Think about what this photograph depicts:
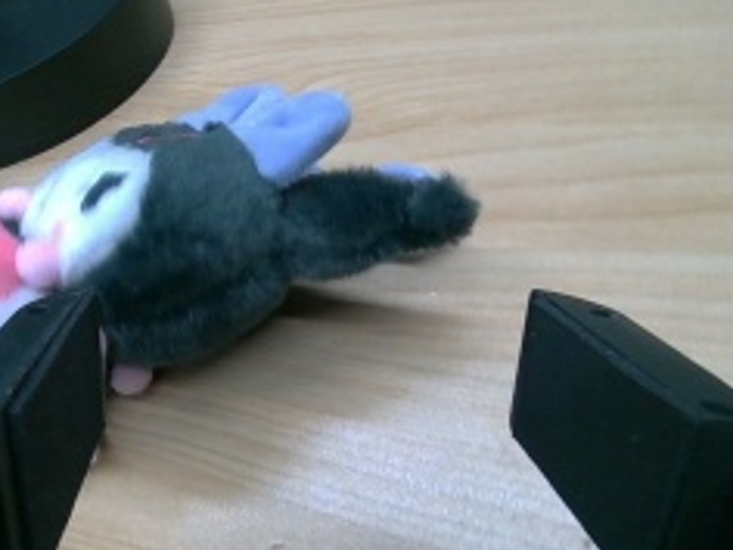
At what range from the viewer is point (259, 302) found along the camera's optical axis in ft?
0.487

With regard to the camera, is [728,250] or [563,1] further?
[563,1]

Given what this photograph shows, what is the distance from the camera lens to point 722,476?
7.3 cm

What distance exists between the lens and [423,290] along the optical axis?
0.566ft

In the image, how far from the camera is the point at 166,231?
0.134 metres

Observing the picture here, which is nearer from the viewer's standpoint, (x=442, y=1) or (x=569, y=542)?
(x=569, y=542)

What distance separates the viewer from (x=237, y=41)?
265 millimetres

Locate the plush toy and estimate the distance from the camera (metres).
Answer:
(172, 243), 0.135 metres

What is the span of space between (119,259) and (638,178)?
13.5cm

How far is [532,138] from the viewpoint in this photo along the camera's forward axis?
0.207 metres

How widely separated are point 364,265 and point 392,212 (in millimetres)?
14

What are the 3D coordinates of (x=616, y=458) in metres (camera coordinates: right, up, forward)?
(0.028, -0.021, 0.083)

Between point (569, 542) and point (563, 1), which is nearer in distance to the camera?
point (569, 542)

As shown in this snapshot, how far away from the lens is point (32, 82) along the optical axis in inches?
8.45

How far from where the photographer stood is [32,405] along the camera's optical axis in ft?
0.221

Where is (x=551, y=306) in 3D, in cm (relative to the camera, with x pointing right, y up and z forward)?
(2.5, -0.4, 9.8)

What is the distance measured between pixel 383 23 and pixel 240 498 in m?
0.188
